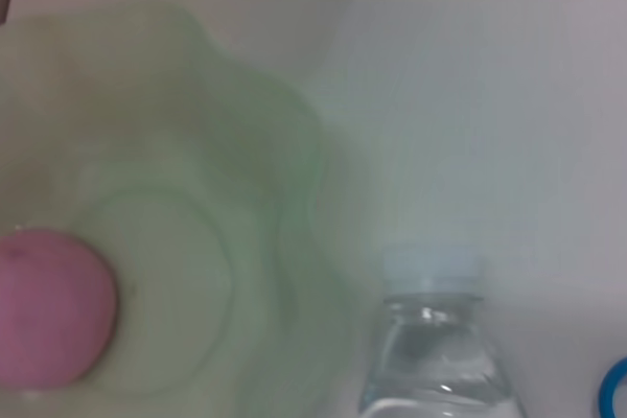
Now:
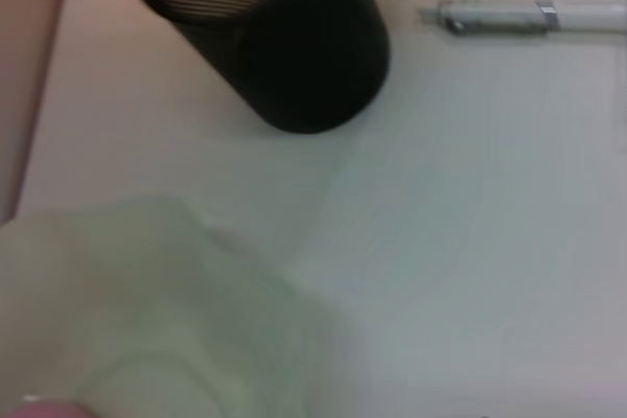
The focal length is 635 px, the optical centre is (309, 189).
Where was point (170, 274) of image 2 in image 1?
[170, 92]
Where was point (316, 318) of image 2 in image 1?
[325, 146]
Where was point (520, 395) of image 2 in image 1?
[541, 219]
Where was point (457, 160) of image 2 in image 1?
out of view
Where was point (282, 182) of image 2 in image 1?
[291, 2]
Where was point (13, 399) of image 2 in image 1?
[5, 226]
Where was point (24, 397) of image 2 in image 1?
[17, 227]
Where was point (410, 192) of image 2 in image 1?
[433, 11]
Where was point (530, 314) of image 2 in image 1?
[558, 136]
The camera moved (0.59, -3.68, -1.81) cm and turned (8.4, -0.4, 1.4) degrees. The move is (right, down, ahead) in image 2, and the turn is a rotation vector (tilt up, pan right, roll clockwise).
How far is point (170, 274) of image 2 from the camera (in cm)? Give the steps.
Match in image 1: (170, 92)
Lens distortion: small
With the camera's turn undone = (170, 92) rotated by (-8.4, 0.4, -1.4) degrees = (175, 189)
Disparity in y = 189 - 274 = -85 px
Pixels from centre = 189 - 189 = 0 px
Depth = (focal length * move down - pixels from centre * move ahead) / disparity = (635 * (-3.68) - 0 * (-1.81)) / (-85) = (-2336.8 - 0) / (-85) = -2336.8 / (-85) = 27.5 cm
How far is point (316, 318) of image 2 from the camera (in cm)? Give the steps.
Match in image 1: (325, 146)
Lens distortion: small
With the camera's turn undone = (325, 146) rotated by (-8.4, 0.4, -1.4) degrees = (330, 239)
Disparity in y = 239 - 318 = -79 px
Pixels from centre = 239 - 189 = 50 px
Depth = (focal length * move down - pixels from centre * move ahead) / disparity = (635 * (-3.68) - 50 * (-1.81)) / (-79) = (-2336.8 - (-90.5)) / (-79) = -2246.3 / (-79) = 28.4 cm
